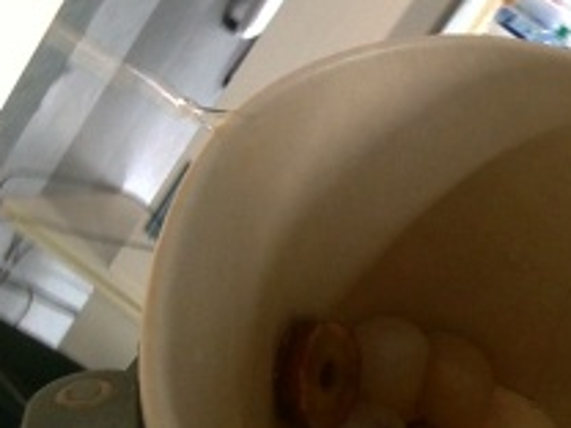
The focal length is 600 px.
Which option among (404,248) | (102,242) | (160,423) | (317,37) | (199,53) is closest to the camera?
(160,423)

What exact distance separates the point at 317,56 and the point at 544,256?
1.356 m

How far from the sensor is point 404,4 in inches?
53.44

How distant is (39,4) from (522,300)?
38.0cm

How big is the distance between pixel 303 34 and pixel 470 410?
138.0 centimetres

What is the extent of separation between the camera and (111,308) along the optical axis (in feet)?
5.235

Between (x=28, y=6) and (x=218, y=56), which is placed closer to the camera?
(x=28, y=6)

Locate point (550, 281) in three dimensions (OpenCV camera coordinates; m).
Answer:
(0.057, 0.015, 0.121)

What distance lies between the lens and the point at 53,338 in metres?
1.724

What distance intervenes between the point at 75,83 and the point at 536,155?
159.1cm

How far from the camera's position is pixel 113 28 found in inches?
61.15

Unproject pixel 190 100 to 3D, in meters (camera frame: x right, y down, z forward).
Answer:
(-0.302, -0.377, 2.088)

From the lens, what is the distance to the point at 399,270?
0.135 m

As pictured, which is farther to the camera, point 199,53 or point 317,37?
point 199,53

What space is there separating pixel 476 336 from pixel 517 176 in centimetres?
5.3

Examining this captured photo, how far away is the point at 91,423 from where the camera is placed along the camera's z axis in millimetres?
70

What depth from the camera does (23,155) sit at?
1.587 m

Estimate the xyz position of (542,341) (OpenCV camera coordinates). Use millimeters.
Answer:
(61, 30, 133)

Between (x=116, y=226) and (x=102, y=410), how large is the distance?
1.697 m

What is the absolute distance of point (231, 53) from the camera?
2124 millimetres

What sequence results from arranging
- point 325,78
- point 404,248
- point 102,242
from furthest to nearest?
1. point 102,242
2. point 404,248
3. point 325,78

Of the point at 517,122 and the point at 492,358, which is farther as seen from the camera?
the point at 492,358

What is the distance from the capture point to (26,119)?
151.4 centimetres
